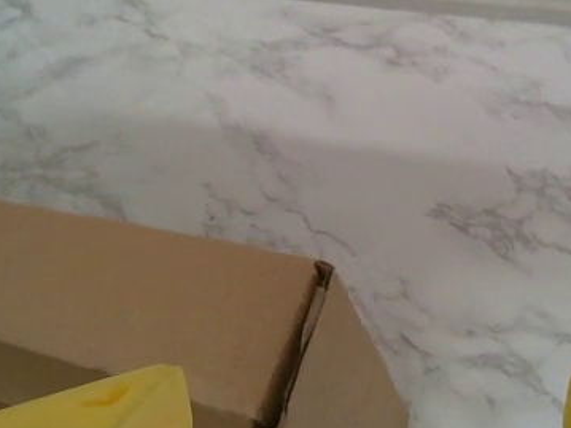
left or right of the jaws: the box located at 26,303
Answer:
left
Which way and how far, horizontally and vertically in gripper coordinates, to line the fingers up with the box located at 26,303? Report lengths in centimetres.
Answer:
11.1 cm left and 5.1 cm down
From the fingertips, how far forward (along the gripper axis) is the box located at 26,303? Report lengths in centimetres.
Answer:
8.8 cm
